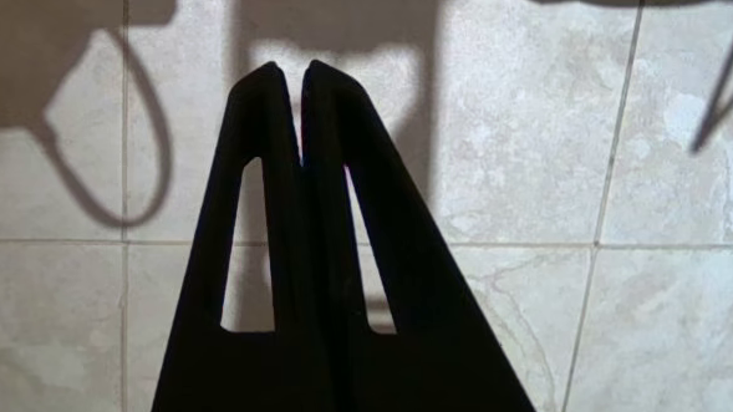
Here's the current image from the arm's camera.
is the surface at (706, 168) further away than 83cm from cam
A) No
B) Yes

A)

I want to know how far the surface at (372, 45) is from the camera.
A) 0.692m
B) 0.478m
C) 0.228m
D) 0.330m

B)

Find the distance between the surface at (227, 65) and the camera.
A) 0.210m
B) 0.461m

B)

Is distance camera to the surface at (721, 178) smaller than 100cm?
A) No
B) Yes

B)

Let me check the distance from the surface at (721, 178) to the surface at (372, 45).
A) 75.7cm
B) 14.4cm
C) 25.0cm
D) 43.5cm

C)

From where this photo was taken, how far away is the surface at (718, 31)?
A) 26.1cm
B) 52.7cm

B)

